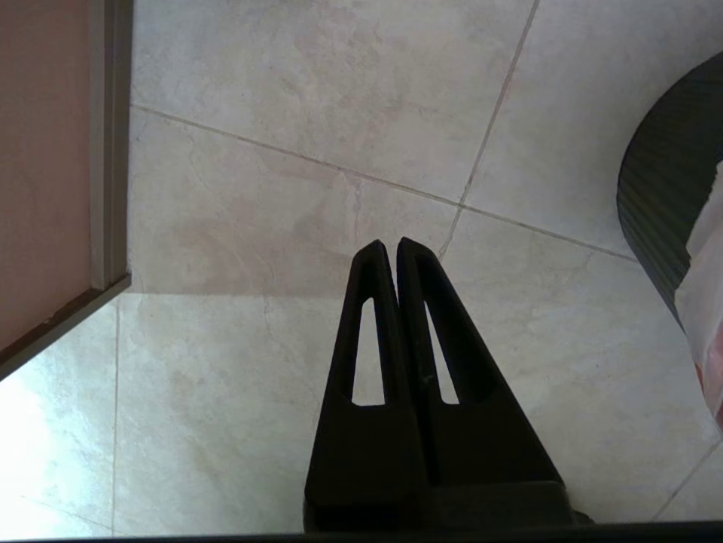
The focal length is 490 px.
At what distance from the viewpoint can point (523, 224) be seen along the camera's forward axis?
0.413 metres

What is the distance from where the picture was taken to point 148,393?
0.573 metres

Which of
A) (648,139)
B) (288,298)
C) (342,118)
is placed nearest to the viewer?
(648,139)

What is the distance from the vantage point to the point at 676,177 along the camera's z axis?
289mm

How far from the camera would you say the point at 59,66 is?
1.140 ft

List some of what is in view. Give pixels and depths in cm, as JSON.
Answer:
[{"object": "black ribbed bin", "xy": [660, 188], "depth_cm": 30.4}]

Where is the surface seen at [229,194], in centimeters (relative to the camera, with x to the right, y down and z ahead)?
(-12.3, -7.1, 45.1)

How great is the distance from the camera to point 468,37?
0.367 meters

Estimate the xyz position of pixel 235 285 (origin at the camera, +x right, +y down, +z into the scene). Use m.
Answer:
(-0.128, 0.014, 0.490)

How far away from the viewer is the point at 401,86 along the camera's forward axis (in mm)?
388

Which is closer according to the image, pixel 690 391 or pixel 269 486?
pixel 690 391

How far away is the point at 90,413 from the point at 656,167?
0.656 meters

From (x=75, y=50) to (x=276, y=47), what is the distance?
149 millimetres

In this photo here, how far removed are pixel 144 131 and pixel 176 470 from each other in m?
0.427

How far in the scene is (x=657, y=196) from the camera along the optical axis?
308 mm

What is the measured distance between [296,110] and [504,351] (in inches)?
11.39

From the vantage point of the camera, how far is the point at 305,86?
15.76 inches

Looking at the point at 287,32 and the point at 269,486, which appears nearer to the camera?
the point at 287,32
